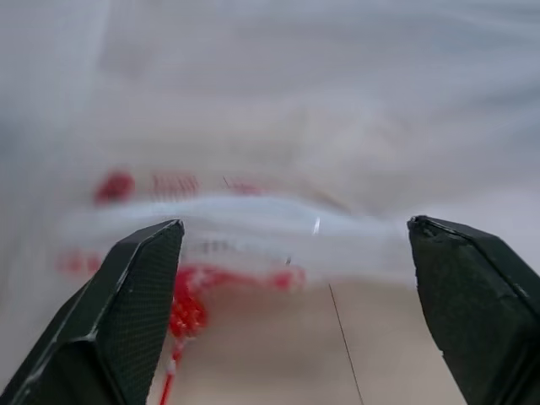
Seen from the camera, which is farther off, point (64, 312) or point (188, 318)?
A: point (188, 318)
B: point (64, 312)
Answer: A: point (188, 318)
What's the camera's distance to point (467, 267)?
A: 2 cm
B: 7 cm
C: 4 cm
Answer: B: 7 cm
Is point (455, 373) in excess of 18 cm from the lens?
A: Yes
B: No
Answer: B: No
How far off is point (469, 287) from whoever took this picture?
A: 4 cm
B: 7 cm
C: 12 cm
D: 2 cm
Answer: B: 7 cm
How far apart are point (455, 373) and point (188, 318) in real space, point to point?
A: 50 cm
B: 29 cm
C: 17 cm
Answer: C: 17 cm
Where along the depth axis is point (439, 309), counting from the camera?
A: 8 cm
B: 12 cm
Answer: A: 8 cm
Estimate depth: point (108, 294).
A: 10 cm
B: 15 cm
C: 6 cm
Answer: C: 6 cm
